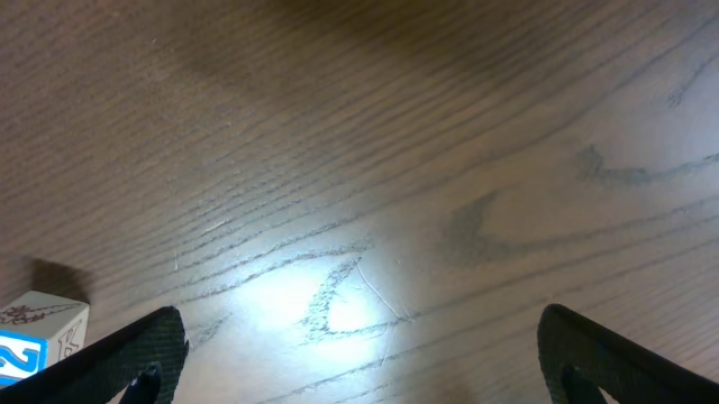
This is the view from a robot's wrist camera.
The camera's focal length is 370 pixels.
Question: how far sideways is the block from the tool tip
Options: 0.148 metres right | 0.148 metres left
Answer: 0.148 metres left

